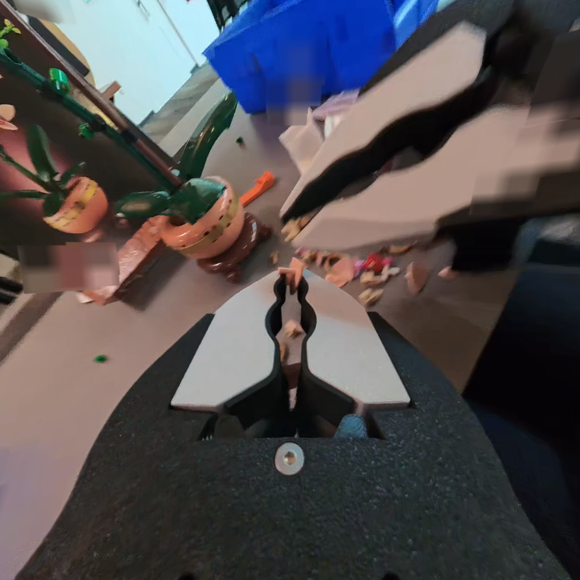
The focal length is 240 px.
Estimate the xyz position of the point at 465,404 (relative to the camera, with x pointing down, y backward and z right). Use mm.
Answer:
(30, -63, 45)

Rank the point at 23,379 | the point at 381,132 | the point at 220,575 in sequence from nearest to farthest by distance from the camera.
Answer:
the point at 220,575
the point at 381,132
the point at 23,379

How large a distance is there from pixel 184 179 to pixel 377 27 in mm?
258

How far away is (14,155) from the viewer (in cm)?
23.9

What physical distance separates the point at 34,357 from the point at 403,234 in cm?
53.5

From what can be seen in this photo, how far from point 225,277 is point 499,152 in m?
0.22

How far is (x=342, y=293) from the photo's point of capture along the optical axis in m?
0.11

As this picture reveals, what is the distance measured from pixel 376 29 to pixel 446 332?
1.038 ft

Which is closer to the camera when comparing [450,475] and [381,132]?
[450,475]

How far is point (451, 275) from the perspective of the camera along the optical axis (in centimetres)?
16.4

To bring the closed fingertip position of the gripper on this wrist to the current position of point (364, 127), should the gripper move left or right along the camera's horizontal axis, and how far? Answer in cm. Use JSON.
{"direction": "right", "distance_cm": 2.8}

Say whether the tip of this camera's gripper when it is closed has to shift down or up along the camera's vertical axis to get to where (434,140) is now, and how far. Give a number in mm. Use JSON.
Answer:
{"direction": "up", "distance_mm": 51}

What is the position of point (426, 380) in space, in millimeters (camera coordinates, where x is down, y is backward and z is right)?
(26, -69, 39)

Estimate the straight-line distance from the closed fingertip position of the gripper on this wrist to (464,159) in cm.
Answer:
9.3

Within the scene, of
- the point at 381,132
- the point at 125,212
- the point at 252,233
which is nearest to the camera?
the point at 381,132

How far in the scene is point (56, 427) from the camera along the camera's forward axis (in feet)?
0.90

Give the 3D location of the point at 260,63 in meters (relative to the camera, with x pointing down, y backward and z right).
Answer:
(-0.323, -0.346, -0.041)

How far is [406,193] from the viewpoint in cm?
8.4

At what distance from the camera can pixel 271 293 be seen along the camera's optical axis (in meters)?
0.11

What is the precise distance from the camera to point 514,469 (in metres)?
0.20

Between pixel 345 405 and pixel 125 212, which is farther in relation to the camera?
pixel 125 212

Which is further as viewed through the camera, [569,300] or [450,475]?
[569,300]

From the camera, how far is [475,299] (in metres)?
0.15

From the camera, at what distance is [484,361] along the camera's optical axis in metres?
0.24

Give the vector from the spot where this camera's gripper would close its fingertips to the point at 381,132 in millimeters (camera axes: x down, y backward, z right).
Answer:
(-49, 55, 33)

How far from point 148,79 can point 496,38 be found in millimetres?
5245

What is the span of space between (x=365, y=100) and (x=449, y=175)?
0.05 meters
